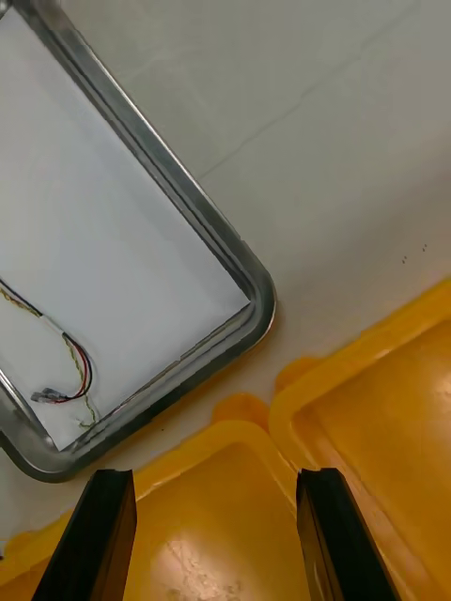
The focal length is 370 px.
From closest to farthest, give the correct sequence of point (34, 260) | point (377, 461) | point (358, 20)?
point (358, 20) → point (377, 461) → point (34, 260)

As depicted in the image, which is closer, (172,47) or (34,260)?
(172,47)

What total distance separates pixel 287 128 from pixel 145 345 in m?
0.201

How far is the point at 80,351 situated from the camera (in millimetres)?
314

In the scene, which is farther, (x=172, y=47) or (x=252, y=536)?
(x=252, y=536)

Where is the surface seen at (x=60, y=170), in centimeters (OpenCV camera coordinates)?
(-12.7, -10.5, 29.8)

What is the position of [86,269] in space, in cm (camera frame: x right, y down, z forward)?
(-10.7, -2.5, 30.5)

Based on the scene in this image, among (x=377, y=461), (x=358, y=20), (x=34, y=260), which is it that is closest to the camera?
(x=358, y=20)

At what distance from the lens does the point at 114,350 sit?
0.310 meters

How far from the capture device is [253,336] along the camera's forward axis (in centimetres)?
26.0

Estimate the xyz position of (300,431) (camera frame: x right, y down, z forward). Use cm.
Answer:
(5.5, 8.7, 24.6)

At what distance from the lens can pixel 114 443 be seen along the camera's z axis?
11.68 inches

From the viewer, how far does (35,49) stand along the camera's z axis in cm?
29.0

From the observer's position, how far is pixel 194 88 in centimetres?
27.7

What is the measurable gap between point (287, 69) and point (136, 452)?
0.326 meters

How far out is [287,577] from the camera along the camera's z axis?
1.018ft

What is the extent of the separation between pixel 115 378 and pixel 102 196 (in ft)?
0.493

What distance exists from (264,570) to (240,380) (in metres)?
0.168

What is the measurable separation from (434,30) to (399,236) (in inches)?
5.49

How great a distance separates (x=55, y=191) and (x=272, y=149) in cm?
17.6

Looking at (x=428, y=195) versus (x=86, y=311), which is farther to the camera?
(x=86, y=311)

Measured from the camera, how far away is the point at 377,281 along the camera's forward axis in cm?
27.5

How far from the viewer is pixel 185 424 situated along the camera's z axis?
309 mm
